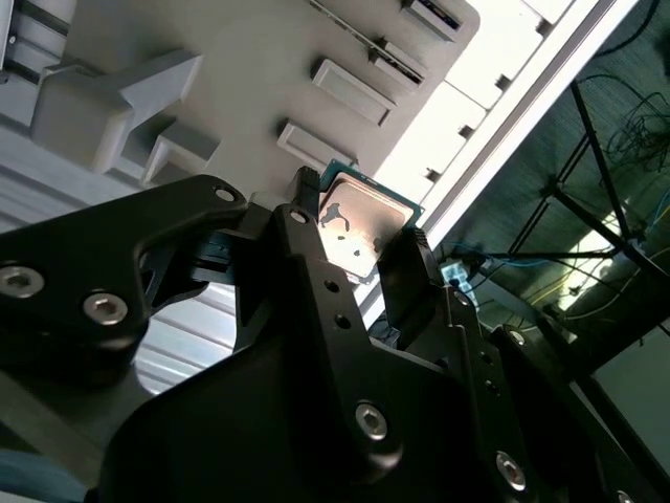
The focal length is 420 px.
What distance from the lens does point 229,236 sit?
0.336 ft

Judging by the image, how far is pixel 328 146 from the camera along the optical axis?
291 millimetres

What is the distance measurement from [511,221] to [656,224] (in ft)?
1.59

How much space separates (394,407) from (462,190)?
0.28 m

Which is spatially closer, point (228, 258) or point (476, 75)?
point (228, 258)

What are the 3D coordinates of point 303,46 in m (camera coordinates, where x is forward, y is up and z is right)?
(0.265, 0.130, -0.020)

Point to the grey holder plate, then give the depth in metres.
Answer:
[210, 63], 0.268 metres

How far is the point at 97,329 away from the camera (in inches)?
2.39

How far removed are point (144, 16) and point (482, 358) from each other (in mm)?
276

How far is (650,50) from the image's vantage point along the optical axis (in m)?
1.05

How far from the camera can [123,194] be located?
31.9 centimetres

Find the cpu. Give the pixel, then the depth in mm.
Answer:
(361, 219), 145 mm

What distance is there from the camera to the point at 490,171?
31.8cm

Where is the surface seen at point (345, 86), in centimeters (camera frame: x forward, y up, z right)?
(27.0, 10.6, 0.8)

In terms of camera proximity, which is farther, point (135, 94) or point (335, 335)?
point (135, 94)

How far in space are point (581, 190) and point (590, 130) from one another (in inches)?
10.67

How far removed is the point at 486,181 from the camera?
12.72 inches

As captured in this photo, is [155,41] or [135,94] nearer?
[135,94]

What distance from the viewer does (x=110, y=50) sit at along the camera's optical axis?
262 mm
